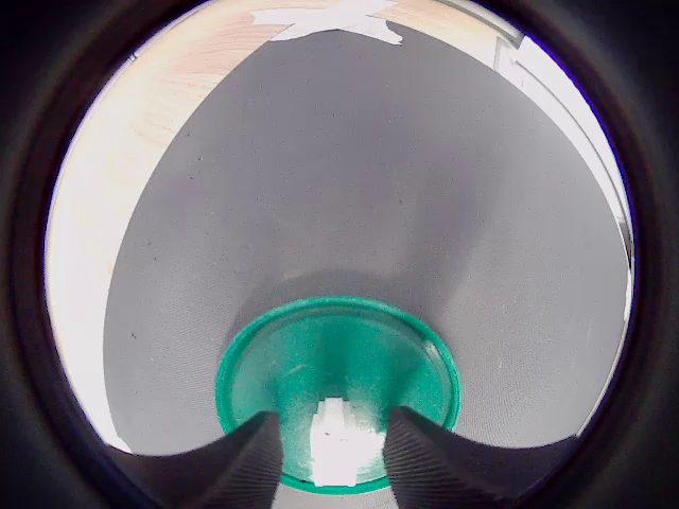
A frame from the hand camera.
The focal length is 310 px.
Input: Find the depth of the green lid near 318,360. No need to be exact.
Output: The green lid near 318,360 lies at roughly 9 cm from the camera.
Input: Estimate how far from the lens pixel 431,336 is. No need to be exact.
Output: The depth of pixel 431,336 is 9 cm.
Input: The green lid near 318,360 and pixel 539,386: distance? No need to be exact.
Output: Going straight from the green lid near 318,360 to pixel 539,386 covers 10 cm.
